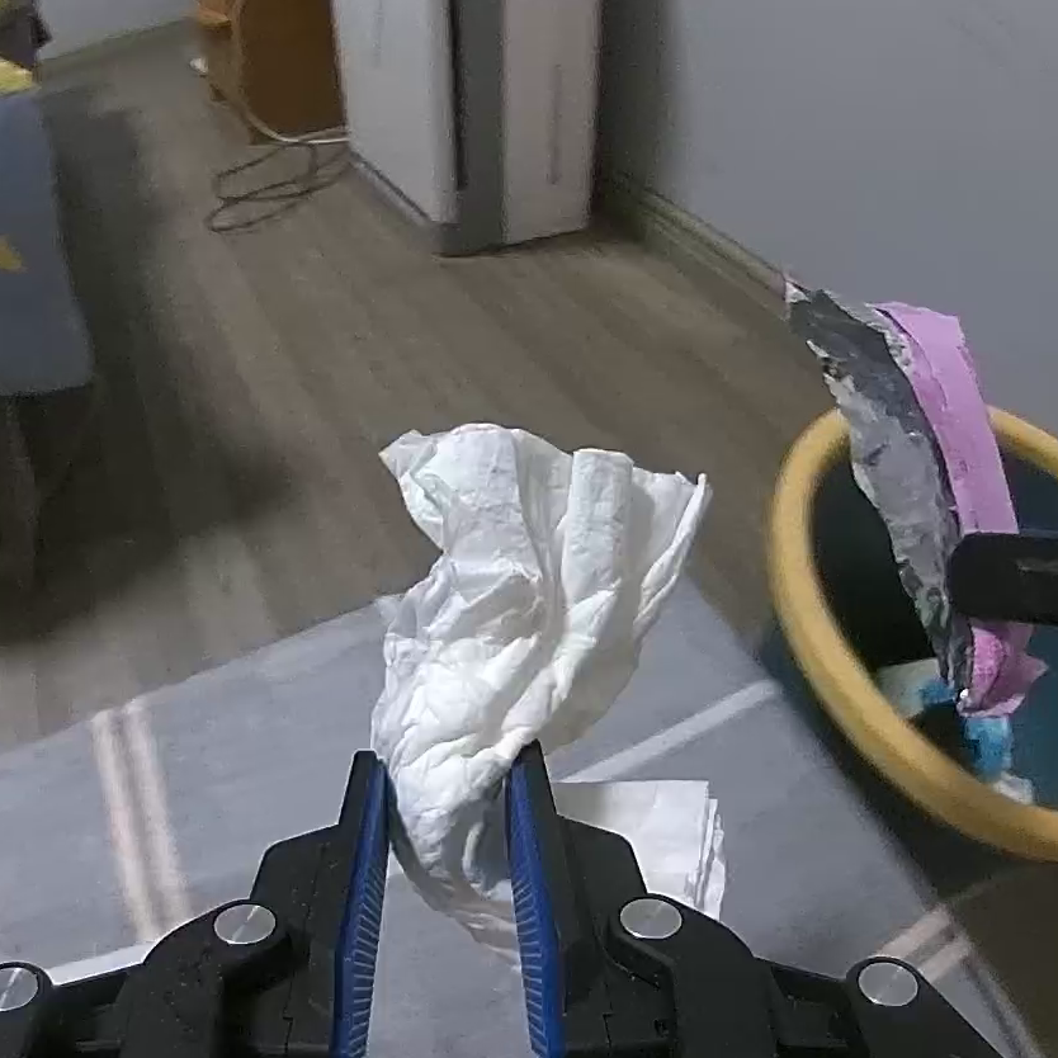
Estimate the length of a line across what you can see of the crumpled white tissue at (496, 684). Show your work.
True size ≈ 8.0 cm
Opposite edges: (444, 908), (552, 445)
Size in the image = √((552 - 444)² + (908 - 445)²) = 475 px
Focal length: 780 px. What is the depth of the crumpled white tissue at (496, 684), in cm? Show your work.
Depth = focal length · true size / size in the image = 780 · 8.0 / 475 = 13.1 cm
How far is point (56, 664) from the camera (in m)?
0.593
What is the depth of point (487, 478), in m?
0.128
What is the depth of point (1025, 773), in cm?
39.3
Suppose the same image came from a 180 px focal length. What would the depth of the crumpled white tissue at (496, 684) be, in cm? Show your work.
Depth = focal length · true size / size in the image = 180 · 8.0 / 475 = 3.0 cm
